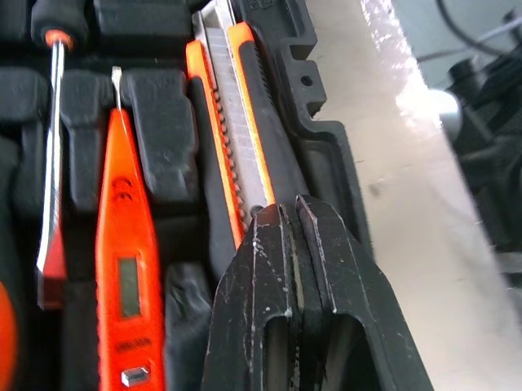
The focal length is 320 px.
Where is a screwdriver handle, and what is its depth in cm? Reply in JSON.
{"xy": [53, 16], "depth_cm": 11.2}
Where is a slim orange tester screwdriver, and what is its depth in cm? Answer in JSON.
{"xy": [127, 265], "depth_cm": 9.2}
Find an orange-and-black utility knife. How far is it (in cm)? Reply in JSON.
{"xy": [247, 152], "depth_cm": 11.1}
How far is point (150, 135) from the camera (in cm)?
10.4
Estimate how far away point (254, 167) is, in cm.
10.9
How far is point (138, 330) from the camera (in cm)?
8.7
